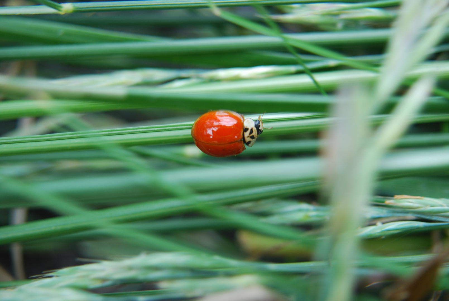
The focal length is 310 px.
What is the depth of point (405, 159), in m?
0.020
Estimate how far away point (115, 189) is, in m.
0.035
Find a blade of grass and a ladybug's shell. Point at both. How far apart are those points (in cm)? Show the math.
Blade of grass: at (292, 41), depth ≈ 3.1 cm
Ladybug's shell: at (219, 133), depth ≈ 3.3 cm
Offset in the image plane ≈ 1.2 cm
Depth offset = 3.3 - 3.1 = 0.2 cm
Total distance = √(offset in the image plane² + depth offset²) = √(1.2² + 0.2²) = 1.2 cm
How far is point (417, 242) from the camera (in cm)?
3.5
